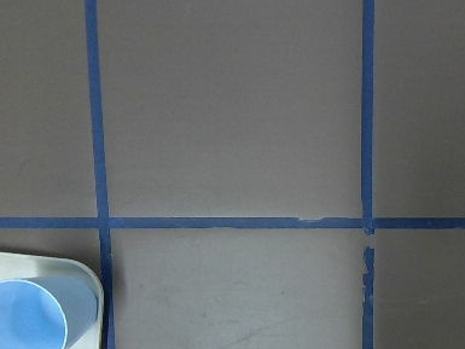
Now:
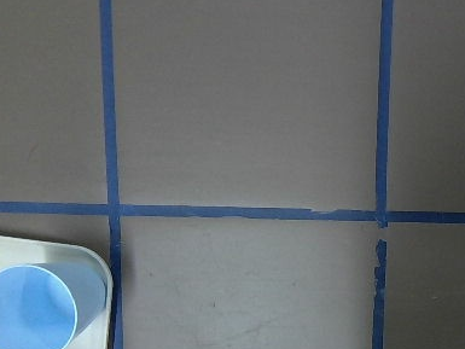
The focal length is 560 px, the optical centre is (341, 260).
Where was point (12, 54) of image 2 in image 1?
[1, 72]
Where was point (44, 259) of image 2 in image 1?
[35, 273]
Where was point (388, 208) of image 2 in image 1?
[374, 215]
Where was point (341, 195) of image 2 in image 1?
[327, 203]
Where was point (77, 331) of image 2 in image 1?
[68, 344]
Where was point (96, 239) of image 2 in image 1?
[86, 252]
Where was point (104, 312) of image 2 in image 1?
[96, 324]
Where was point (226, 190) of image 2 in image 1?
[214, 200]
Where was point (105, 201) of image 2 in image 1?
[95, 214]
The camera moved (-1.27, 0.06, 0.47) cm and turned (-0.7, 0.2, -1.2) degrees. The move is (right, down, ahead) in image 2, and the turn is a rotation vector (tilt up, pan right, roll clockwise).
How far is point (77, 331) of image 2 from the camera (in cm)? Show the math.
Same point in image 1: (68, 344)
Lens distortion: small
Without the rotation = (68, 344) rotated by (0.7, -0.2, 1.2) degrees = (64, 331)
Parallax in x = 64 - 77 = -13 px
Pixels from centre = 64 - 341 = -277 px
Depth = (focal length · move right - pixels from centre · move ahead) / parallax = (560 · (-1.27) - (-277) · 0.47) / (-13) = (-711.2 - (-130.19)) / (-13) = -581.01 / (-13) = 44.7 cm
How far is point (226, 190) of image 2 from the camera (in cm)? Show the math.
Same point in image 1: (214, 200)
Lens distortion: small
Without the rotation = (214, 200) rotated by (0.7, -0.2, 1.2) degrees = (213, 190)
Parallax in x = 213 - 226 = -13 px
Pixels from centre = 213 - 341 = -128 px
Depth = (focal length · move right - pixels from centre · move ahead) / parallax = (560 · (-1.27) - (-128) · 0.47) / (-13) = (-711.2 - (-60.16)) / (-13) = -651.04 / (-13) = 50.1 cm
